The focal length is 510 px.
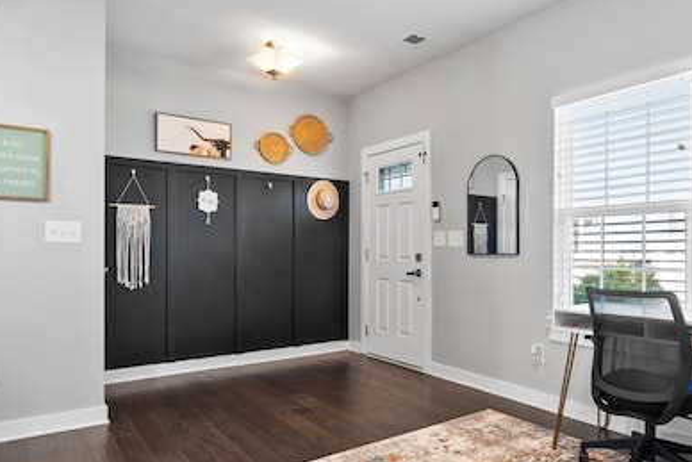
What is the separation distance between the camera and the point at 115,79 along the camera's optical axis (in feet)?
15.5

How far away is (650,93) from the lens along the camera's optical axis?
2800mm

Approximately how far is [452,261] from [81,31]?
10.1 ft

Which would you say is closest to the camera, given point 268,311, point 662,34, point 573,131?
point 662,34

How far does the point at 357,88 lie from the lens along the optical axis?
17.9ft

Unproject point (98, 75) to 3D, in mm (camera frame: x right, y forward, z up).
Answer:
(-1565, 3590, 1000)

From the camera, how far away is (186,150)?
493 cm

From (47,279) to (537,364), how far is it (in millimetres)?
3243

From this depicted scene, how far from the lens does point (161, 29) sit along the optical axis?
4.30 metres

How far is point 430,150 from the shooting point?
4.55 m

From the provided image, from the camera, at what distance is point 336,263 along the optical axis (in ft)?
18.5

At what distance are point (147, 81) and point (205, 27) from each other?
0.96m

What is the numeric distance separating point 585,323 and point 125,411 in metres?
3.12

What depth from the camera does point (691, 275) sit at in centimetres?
254

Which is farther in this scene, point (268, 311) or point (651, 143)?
point (268, 311)

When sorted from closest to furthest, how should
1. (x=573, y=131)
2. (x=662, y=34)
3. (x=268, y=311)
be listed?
(x=662, y=34)
(x=573, y=131)
(x=268, y=311)

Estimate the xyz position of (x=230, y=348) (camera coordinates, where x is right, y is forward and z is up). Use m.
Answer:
(-1.06, 5.02, -1.14)

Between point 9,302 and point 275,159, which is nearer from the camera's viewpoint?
point 9,302

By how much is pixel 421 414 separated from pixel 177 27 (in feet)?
11.4

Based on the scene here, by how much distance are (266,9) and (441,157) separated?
180 cm

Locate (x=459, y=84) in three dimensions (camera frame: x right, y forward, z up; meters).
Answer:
(0.98, 4.24, 1.24)

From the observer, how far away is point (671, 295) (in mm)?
1968
